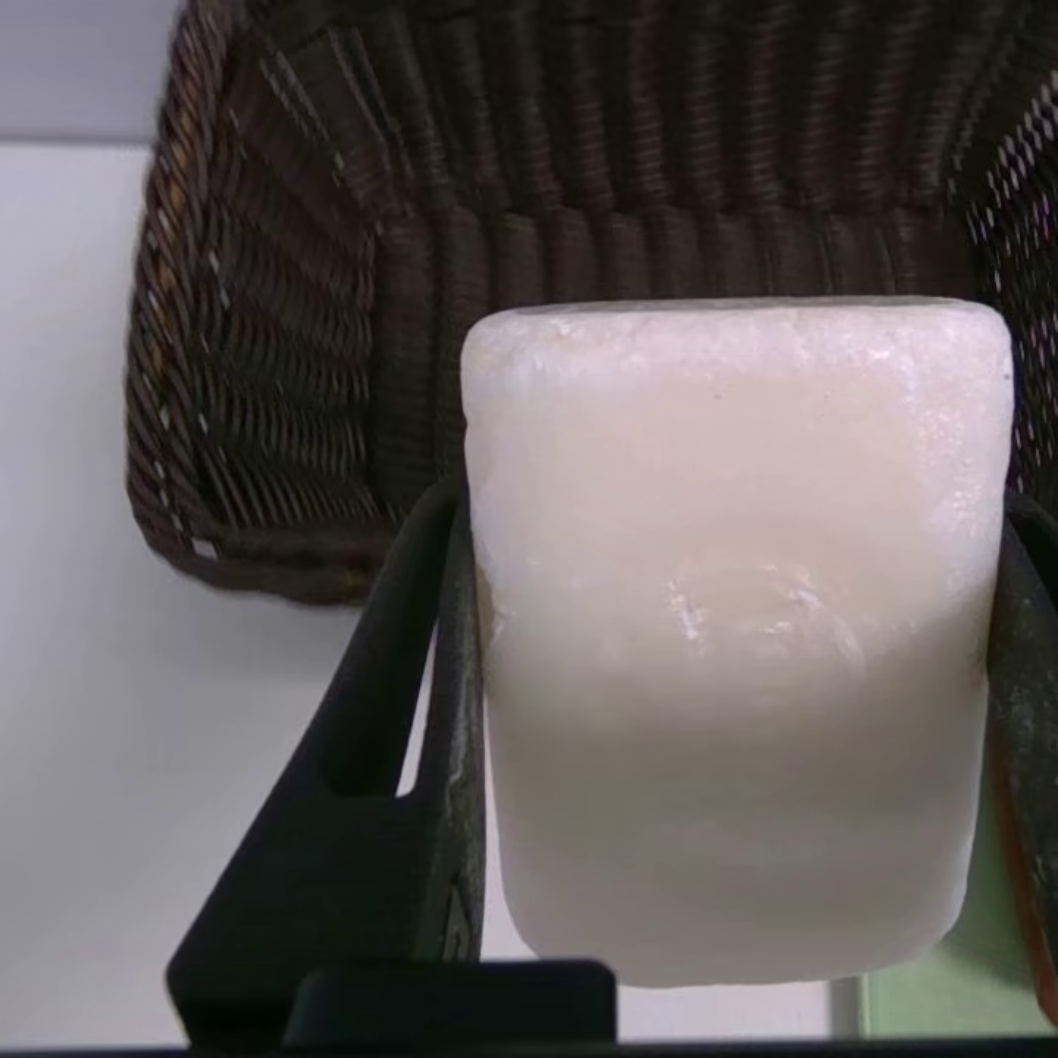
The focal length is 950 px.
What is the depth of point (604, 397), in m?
0.107
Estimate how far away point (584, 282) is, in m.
0.363
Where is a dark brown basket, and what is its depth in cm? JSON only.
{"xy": [447, 159], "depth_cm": 35.0}
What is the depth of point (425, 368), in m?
0.349
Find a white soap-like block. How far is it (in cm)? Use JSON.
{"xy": [735, 453], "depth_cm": 10.8}
